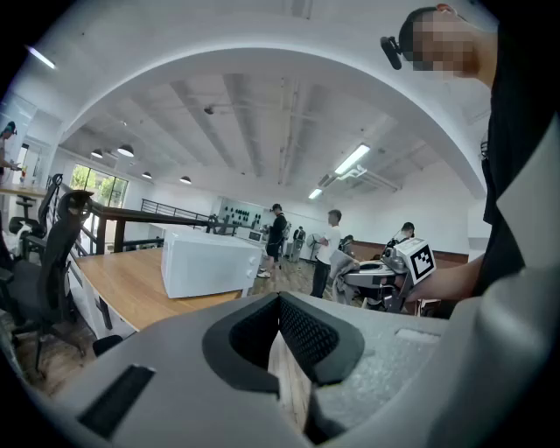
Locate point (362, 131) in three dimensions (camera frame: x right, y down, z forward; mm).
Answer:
(1709, -1942, 2115)

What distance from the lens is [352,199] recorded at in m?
4.80

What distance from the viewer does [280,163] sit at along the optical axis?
439.2cm

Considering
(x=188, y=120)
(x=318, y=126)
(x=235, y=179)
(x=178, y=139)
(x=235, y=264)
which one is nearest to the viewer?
(x=235, y=264)

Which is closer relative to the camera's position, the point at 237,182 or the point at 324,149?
the point at 324,149

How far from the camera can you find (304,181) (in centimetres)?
547.0

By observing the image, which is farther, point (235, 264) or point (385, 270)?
point (235, 264)

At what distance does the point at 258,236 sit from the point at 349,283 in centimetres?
287.7

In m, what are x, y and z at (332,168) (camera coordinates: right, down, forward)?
(1.707, -1.842, 3.862)

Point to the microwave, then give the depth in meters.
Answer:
(206, 262), 0.519 meters

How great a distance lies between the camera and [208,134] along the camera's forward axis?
3547 millimetres

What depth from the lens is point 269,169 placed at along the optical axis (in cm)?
533.6

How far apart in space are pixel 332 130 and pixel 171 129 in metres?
5.14

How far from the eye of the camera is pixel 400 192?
2.64 m

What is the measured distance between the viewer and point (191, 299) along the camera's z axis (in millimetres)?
474

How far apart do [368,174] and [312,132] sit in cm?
163.1

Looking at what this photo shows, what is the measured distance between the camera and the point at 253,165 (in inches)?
200.23

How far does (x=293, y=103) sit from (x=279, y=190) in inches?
161.41
